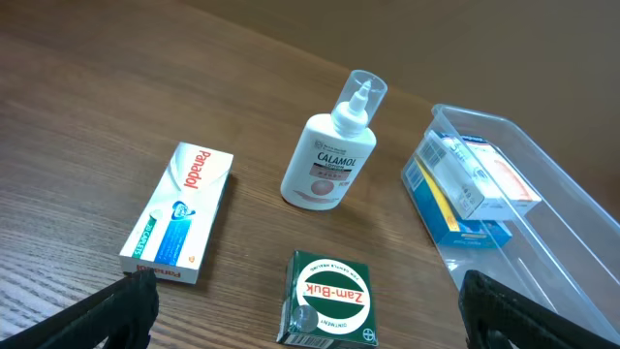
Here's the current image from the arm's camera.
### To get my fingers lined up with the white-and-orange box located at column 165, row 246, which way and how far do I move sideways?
left: 99 mm

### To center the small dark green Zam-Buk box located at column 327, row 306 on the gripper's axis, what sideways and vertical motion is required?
right: 13 mm / down: 107 mm

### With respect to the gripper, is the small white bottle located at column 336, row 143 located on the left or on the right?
right

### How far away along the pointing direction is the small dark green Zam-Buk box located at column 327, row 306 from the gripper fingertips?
approximately 86 mm

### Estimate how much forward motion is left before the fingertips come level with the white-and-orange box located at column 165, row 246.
approximately 99 mm

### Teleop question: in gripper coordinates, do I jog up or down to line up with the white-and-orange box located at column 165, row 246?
down

